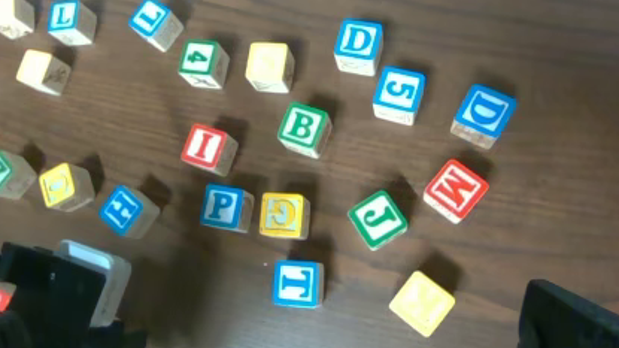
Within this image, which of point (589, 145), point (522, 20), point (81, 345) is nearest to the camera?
point (81, 345)

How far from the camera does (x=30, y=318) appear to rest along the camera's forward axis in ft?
0.826

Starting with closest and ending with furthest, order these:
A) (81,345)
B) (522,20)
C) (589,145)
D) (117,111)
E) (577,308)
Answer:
(577,308), (81,345), (589,145), (522,20), (117,111)

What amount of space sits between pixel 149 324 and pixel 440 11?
0.338 meters

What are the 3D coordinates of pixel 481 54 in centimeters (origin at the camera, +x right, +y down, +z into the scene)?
(12.8, -9.0, 37.6)

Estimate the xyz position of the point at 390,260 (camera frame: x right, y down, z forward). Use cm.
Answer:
(5.6, 6.2, 35.7)

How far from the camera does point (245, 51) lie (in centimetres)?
41.3

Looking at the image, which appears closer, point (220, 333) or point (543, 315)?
point (543, 315)

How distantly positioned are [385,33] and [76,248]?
27.9cm

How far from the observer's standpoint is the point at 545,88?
36.3cm

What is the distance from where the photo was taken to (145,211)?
375mm

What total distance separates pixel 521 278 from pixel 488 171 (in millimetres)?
75

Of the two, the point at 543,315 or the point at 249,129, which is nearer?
the point at 543,315

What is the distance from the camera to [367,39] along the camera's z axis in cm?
36.2

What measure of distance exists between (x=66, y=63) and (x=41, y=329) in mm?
288

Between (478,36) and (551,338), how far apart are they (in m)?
0.330

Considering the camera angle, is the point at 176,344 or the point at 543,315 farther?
the point at 176,344

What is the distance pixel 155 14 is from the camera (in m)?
0.401

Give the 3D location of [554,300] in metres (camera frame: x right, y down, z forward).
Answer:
(0.042, 0.022, 0.089)

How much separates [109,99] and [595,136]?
38.9 cm

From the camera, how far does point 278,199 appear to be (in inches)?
13.72

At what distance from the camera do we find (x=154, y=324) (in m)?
0.377

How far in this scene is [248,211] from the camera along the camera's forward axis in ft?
1.217
